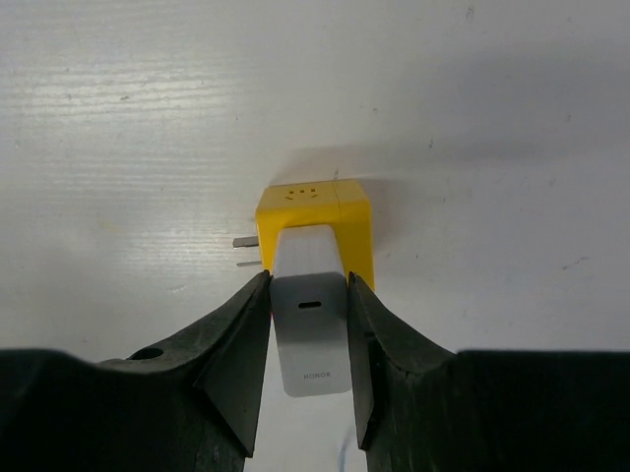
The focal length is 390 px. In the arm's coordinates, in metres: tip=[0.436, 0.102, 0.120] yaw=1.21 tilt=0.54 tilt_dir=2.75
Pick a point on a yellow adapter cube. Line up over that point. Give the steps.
Yellow adapter cube: at (315, 210)
Where the gripper would land: (309, 281)
Error right in the image ≈ 0.002 m
Error up in the image ≈ 0.015 m
Image right, in the arm's axes = (cos(yaw), sin(yaw)) = (cos(1.21), sin(1.21)) = (0.353, 0.936)
Image up, in the arm's axes = (-sin(yaw), cos(yaw)) = (-0.936, 0.353)
Move = error right × image right + error up × image up = 0.002 × (0.353, 0.936) + 0.015 × (-0.936, 0.353) = (-0.013, 0.007) m
Goal = tip + move = (0.436, 0.102) + (-0.013, 0.007) = (0.423, 0.109) m
Length of the move = √((-0.013)² + 0.007²) = 0.015 m
Already lined up (within 0.02 m)? 0.015 < 0.02, so yes
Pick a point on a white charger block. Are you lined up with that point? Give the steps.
White charger block: at (312, 315)
Where the gripper would land: (309, 281)
Error right in the image ≈ 0.001 m
Error up in the image ≈ -0.009 m
Image right, in the arm's axes = (cos(yaw), sin(yaw)) = (cos(1.21), sin(1.21)) = (0.353, 0.936)
Image up, in the arm's axes = (-sin(yaw), cos(yaw)) = (-0.936, 0.353)
Move = error right × image right + error up × image up = 0.001 × (0.353, 0.936) + (-0.009) × (-0.936, 0.353) = (0.009, -0.002) m
Goal = tip + move = (0.436, 0.102) + (0.009, -0.002) = (0.445, 0.100) m
Length of the move = √(0.009² + (-0.002)²) = 0.009 m
Lined up (within 0.02 m)? 0.009 < 0.02, so yes
